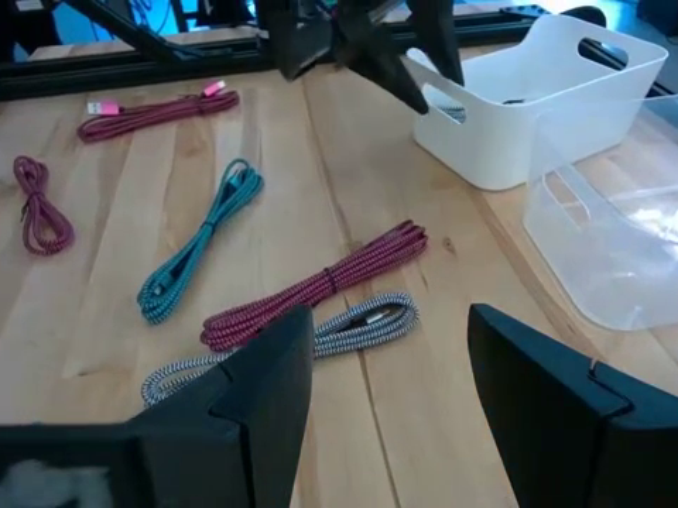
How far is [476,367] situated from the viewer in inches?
4.00

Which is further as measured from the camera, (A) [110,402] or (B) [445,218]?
(B) [445,218]

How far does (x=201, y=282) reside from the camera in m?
0.321

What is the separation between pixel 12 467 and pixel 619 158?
46.6cm

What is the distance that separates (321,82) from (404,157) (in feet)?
0.630

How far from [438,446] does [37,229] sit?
0.338m

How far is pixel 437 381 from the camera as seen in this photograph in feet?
0.837

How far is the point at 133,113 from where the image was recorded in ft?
1.625

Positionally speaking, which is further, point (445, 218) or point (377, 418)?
point (445, 218)

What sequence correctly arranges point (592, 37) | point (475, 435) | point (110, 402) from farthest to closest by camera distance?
point (592, 37) > point (110, 402) > point (475, 435)

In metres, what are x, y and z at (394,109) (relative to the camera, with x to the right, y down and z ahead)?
(0.060, -0.156, 0.492)

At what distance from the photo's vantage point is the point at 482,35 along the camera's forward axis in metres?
0.601

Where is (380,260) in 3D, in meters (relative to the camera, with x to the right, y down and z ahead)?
(0.029, 0.004, 0.313)

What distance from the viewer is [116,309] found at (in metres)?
0.308

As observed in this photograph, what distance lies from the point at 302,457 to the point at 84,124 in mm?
424

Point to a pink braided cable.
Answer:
(318, 289)

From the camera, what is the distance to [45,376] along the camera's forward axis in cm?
27.4

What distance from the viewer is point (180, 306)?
307 millimetres
